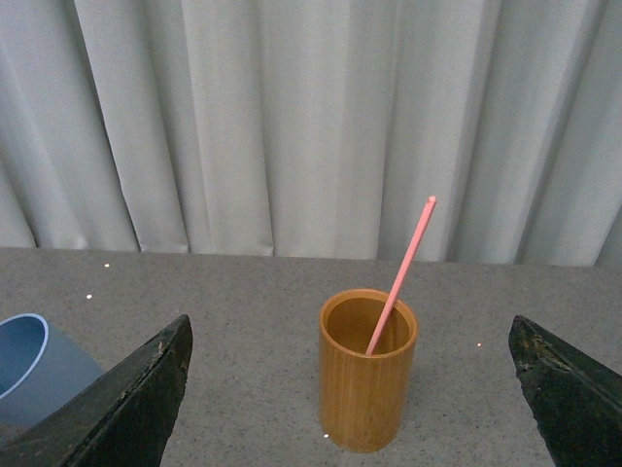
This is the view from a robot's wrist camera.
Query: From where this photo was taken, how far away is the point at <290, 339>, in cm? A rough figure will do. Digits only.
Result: 48
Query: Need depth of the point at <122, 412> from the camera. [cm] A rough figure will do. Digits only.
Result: 7
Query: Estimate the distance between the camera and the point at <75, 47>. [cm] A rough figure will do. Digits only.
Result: 49
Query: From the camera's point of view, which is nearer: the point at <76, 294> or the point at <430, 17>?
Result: point at <430, 17>
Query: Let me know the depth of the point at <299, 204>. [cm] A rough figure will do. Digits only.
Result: 60
